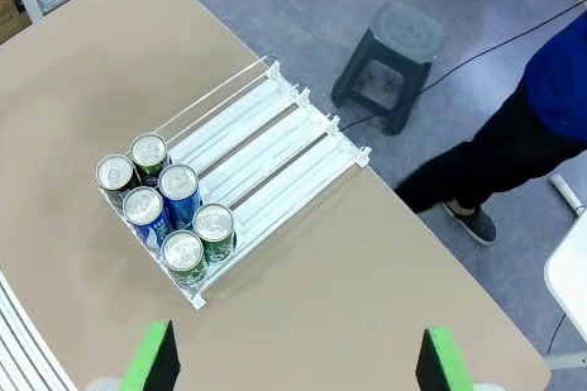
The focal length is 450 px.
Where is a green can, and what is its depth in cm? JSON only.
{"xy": [182, 248], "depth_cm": 54.4}
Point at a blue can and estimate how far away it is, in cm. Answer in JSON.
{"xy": [177, 179], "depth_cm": 50.6}
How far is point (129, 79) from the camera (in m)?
0.778
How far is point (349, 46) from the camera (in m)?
1.977
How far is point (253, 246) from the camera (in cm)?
69.6
